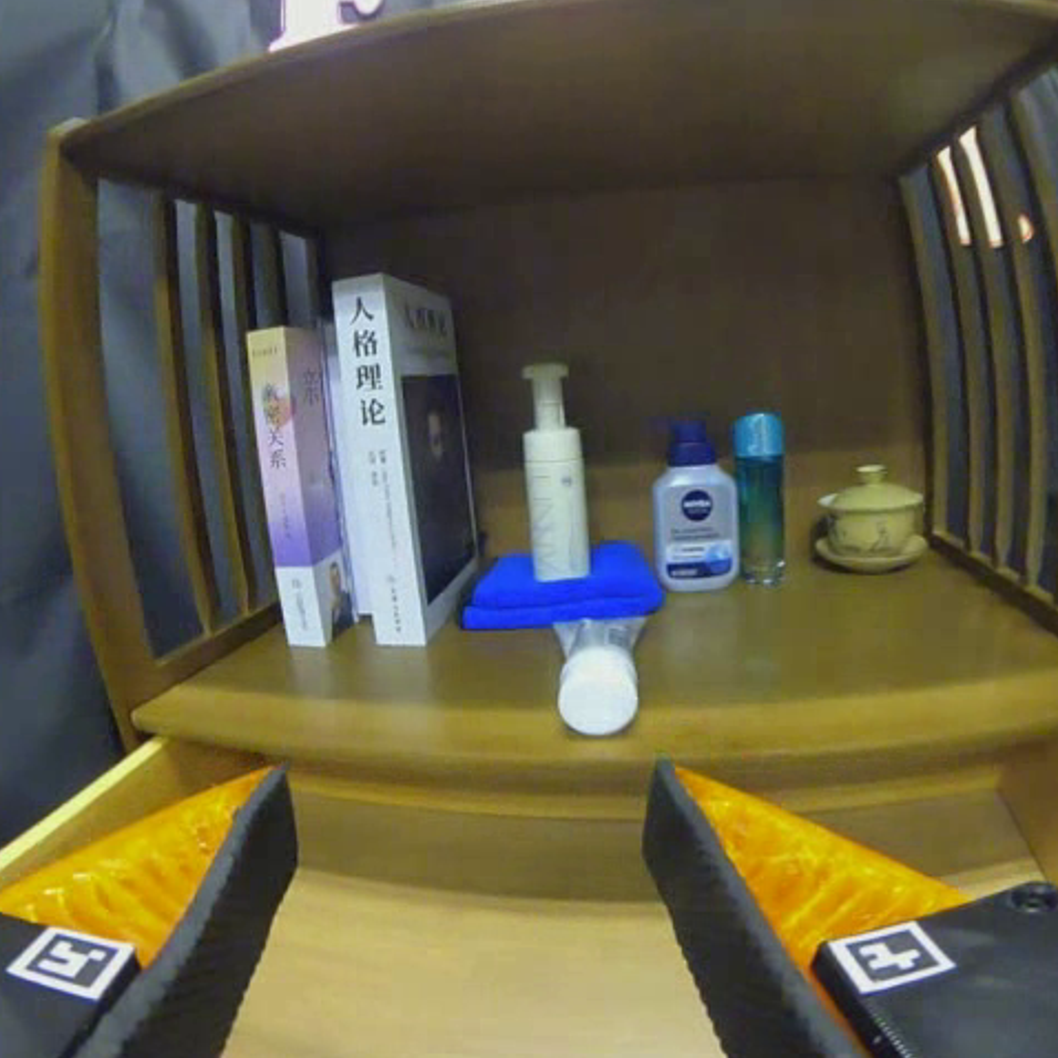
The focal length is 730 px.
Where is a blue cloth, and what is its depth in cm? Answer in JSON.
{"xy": [614, 594], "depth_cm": 47.3}
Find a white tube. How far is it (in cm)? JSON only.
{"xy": [596, 687], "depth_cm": 31.1}
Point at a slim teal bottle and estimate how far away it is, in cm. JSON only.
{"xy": [762, 443], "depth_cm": 48.6}
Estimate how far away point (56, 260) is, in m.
0.326
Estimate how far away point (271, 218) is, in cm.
54.2
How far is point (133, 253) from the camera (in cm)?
92.1
